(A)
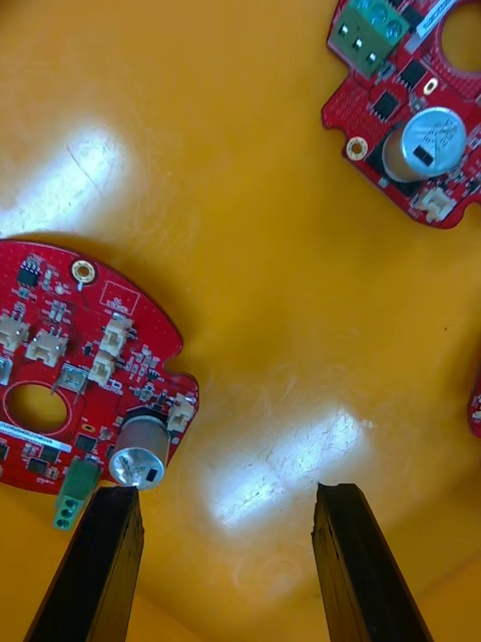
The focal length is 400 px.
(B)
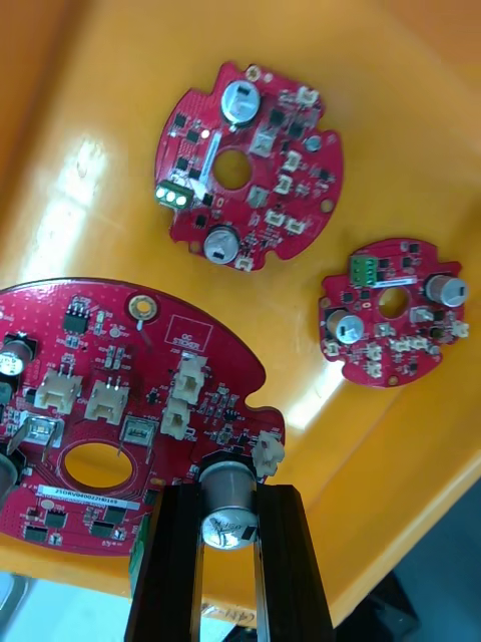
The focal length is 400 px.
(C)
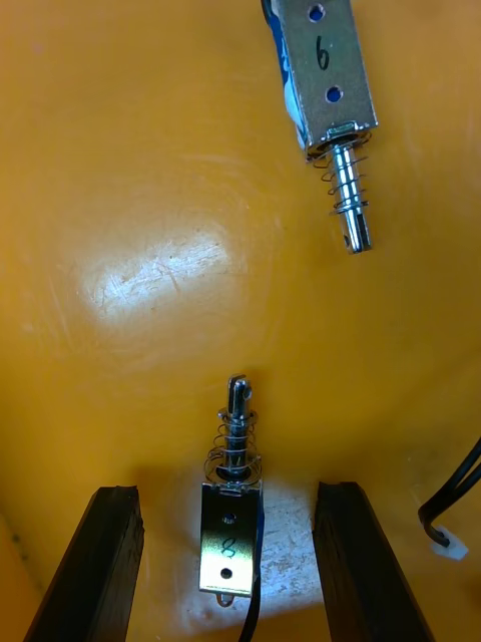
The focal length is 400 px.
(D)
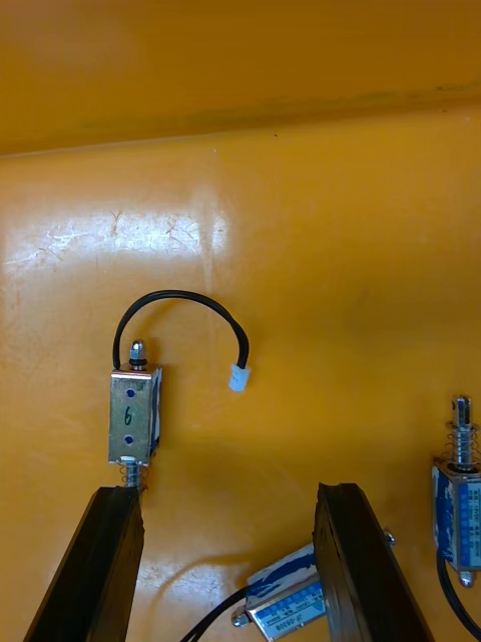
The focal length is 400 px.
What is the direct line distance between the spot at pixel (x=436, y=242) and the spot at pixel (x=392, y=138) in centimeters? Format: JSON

{"result_cm": 3.7}

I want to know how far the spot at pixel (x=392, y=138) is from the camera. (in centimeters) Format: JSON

{"result_cm": 12.9}

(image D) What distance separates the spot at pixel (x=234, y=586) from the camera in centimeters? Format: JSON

{"result_cm": 14.1}

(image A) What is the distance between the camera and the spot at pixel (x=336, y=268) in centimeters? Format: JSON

{"result_cm": 12.7}

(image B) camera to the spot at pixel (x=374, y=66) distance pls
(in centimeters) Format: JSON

{"result_cm": 18.8}

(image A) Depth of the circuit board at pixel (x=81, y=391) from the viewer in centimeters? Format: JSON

{"result_cm": 11.8}

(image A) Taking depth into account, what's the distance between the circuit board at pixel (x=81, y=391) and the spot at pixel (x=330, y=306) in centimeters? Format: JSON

{"result_cm": 8.3}

